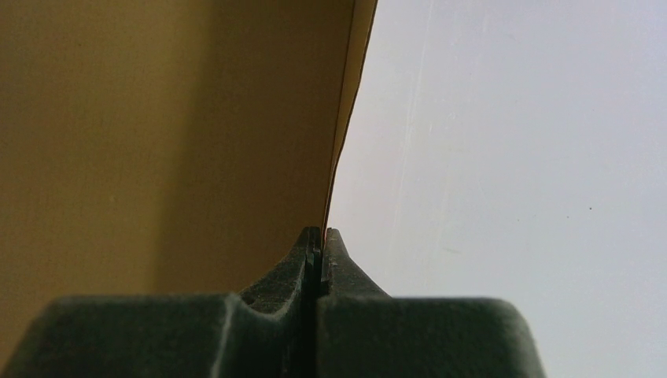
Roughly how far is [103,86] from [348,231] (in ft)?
1.320

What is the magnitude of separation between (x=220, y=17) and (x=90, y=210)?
11.1 cm

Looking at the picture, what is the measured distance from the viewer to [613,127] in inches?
16.90

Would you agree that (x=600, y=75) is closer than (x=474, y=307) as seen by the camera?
No

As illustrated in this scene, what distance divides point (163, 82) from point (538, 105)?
1.520 ft

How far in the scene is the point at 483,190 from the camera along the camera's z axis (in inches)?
18.81

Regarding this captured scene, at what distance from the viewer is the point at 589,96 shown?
437 millimetres

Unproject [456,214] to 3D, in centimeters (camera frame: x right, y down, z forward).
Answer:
(17.4, 3.4, 49.1)

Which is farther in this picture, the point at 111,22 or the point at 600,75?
the point at 600,75

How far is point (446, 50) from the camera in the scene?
495mm

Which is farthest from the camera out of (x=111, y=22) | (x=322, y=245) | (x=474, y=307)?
(x=111, y=22)

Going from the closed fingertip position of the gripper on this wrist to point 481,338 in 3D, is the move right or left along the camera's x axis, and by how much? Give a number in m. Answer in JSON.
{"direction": "right", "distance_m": 0.018}

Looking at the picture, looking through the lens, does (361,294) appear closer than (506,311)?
No

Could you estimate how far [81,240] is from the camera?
0.164 meters

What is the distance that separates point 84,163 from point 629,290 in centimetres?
57.3

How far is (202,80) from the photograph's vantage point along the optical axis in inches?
6.29

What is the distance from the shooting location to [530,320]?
0.452 m

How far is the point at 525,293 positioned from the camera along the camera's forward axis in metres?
0.456

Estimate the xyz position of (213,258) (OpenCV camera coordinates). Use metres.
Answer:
(-0.060, 0.033, 0.167)

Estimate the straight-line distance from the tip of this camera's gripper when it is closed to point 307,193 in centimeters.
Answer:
2.5

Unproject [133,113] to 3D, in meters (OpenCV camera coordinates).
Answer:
(-0.096, -0.036, 0.160)

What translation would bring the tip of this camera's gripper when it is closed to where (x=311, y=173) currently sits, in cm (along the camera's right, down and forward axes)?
(-0.6, -2.7, 1.4)

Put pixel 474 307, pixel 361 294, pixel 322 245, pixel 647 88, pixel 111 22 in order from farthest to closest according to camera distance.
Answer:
pixel 647 88, pixel 111 22, pixel 322 245, pixel 361 294, pixel 474 307

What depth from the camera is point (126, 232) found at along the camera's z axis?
164 millimetres

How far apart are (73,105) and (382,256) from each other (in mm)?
428

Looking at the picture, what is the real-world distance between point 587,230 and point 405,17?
0.387 meters

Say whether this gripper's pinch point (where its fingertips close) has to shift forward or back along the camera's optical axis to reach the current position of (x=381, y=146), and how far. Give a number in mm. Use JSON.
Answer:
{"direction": "forward", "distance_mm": 365}
